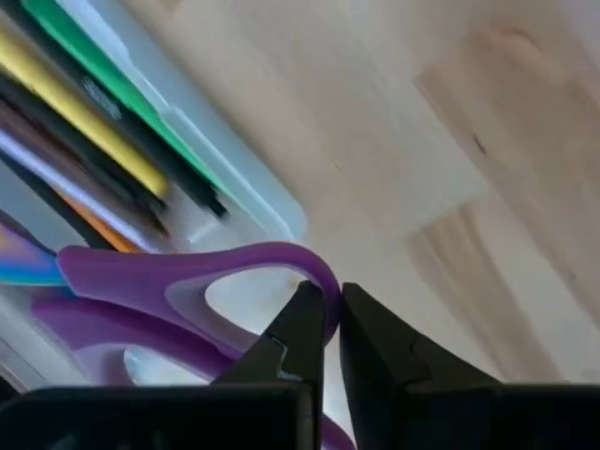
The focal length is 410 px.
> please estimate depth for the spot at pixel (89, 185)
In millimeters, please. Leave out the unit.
203
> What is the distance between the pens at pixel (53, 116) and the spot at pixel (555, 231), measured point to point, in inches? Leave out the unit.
9.0
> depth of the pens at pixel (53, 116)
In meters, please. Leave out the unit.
0.189
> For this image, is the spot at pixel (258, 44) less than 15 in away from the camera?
yes
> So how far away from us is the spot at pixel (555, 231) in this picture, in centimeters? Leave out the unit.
16.6
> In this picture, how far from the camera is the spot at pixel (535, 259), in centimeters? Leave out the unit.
17.4
